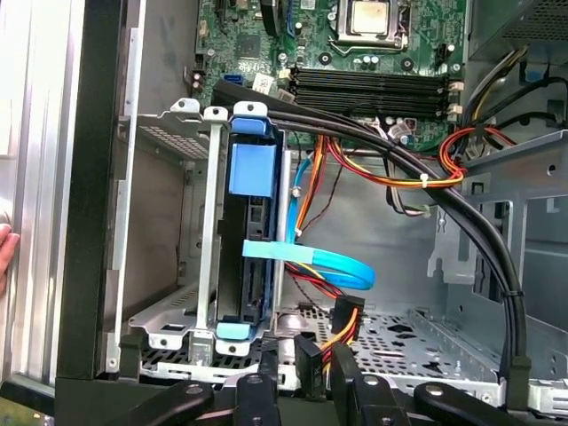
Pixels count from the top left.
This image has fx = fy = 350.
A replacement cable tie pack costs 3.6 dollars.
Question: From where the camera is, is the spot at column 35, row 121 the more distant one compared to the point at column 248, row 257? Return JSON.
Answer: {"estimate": true}

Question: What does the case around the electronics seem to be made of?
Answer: Grey sheet metal.

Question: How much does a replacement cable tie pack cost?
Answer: A replacement cable tie pack costs 3.6 dollars.

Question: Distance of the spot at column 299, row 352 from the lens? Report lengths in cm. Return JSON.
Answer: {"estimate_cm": 16.3}

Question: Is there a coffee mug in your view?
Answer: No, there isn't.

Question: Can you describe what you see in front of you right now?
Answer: I'm looking into an open metal computer case, with a green circuit board at the top and a drive bay with blue plastic parts near the middle. Bundles of black, red, orange and yellow wires run through it, along with a bright blue cable. Black gripper parts show along the bottom edge, and a bit of someone's hand is at the left edge.

